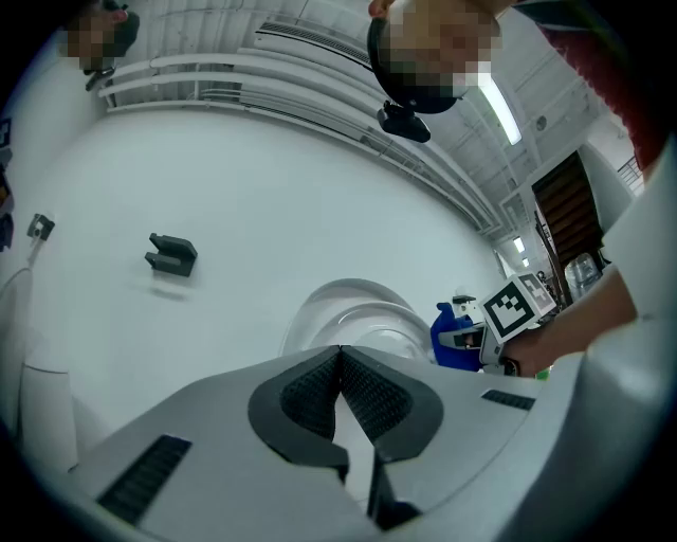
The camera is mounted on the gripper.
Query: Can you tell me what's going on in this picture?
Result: A wide fisheye view past a gripper's dark fingertips shows a white surface with round, clear-looking dishware, a person in a cap leaning in, and a hand holding a device with a black-and-white marker cube.
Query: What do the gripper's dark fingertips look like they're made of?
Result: They look like black textured rubber or plastic.
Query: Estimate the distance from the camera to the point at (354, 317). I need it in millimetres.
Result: 284 mm
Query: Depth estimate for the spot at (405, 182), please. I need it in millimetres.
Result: 1747 mm
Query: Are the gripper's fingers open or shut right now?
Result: Closed or nearly closed, with the tips touching
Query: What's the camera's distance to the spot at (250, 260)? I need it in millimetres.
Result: 604 mm
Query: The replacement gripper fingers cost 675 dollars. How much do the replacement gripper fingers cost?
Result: 675 dollars
